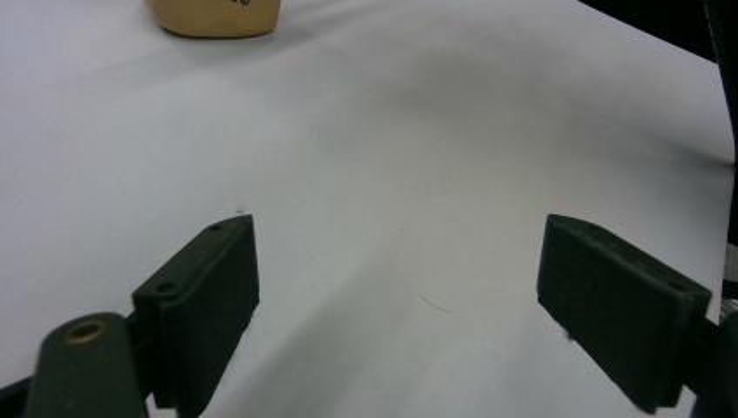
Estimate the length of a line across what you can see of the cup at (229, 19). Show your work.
Actual span ≈ 7.4 cm
Edges: (154, 19), (277, 19)
Apparent span = 277 − 154 = 123 px
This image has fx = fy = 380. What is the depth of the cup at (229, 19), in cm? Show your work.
Depth = focal length × actual span ÷ apparent span = 380 × 7.4 ÷ 123 = 22.9 cm
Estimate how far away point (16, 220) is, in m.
0.140
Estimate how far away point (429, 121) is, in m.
0.238
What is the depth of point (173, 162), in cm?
17.3
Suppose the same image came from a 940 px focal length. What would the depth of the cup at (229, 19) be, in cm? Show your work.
Depth = focal length × actual span ÷ apparent span = 940 × 7.4 ÷ 123 = 56.6 cm
